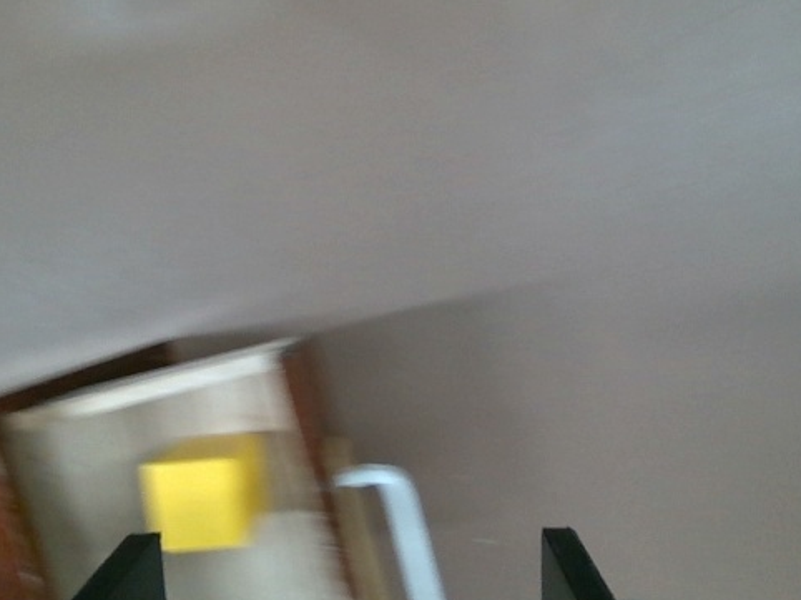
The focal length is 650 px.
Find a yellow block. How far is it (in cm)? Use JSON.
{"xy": [205, 487], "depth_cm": 34.4}
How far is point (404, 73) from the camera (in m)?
0.471
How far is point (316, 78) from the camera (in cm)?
47.8
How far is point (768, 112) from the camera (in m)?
0.447
